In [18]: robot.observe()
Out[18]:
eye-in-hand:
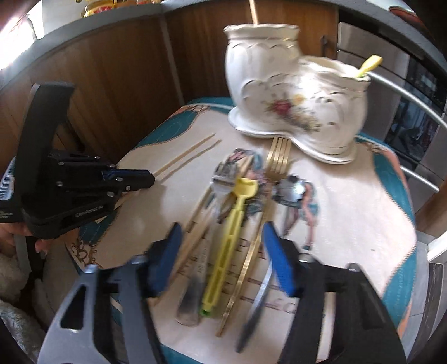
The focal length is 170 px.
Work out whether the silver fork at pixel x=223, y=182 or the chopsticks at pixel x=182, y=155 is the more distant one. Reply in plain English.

When the silver fork at pixel x=223, y=182 and the chopsticks at pixel x=182, y=155 are compared by camera distance, the farther is the chopsticks.

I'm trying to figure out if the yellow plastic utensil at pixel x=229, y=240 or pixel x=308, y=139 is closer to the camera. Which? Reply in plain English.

Depth-wise, of the yellow plastic utensil at pixel x=229, y=240 and pixel x=308, y=139, the nearer is the yellow plastic utensil at pixel x=229, y=240.

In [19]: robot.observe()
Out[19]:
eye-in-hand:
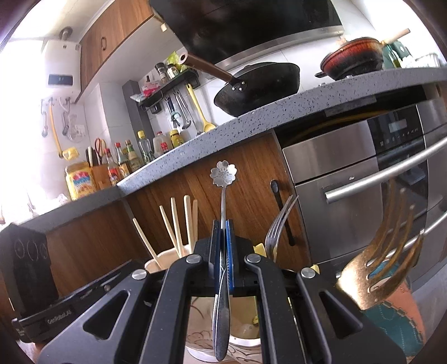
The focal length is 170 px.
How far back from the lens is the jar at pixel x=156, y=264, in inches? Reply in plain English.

The jar at pixel x=156, y=264 lies at roughly 6.9 in from the camera.

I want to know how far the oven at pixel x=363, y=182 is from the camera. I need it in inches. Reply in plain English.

From the lens, the oven at pixel x=363, y=182 is about 9.1 in away.

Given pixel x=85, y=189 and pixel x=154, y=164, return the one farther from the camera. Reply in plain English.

Comparing how far pixel x=85, y=189 and pixel x=154, y=164 are from the camera, the farther is pixel x=85, y=189.

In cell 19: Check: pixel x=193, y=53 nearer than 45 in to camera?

yes

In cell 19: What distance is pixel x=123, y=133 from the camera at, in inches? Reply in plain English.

From where the picture was taken, pixel x=123, y=133 is about 35.7 in away.

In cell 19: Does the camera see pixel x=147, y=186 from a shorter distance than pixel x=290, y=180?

no

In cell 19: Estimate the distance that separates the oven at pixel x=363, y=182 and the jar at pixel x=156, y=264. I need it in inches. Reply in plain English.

Measured point to point, the oven at pixel x=363, y=182 and the jar at pixel x=156, y=264 are 13.7 in apart.

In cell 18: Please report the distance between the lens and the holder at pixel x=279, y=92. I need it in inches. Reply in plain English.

Seen from the camera, the holder at pixel x=279, y=92 lies at a depth of 6.0 in.

